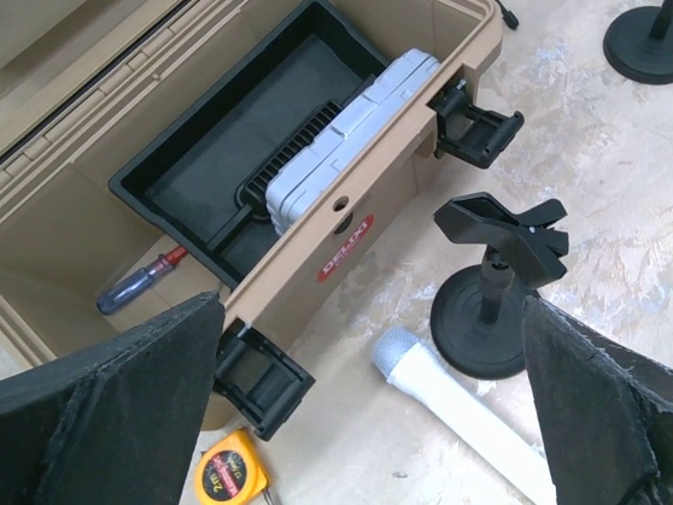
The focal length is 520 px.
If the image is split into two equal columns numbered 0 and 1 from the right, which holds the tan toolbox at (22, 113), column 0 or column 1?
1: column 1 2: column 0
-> 1
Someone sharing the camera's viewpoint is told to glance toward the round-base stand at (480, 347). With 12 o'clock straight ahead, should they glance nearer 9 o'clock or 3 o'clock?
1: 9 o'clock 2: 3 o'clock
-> 2
